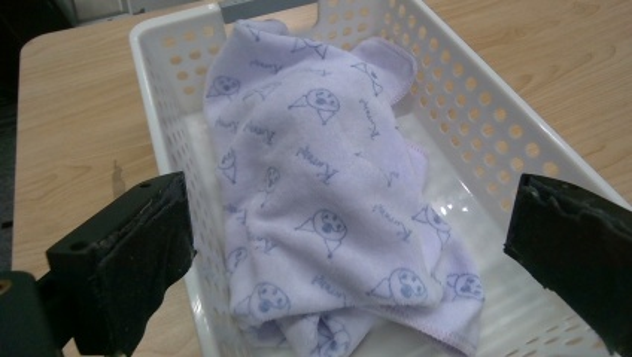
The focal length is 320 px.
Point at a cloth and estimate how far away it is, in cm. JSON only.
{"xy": [348, 256], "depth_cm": 16.9}
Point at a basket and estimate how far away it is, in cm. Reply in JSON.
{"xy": [486, 137], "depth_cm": 22.3}
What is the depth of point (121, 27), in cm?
35.2
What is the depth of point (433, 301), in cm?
16.6
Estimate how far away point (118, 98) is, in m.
0.30
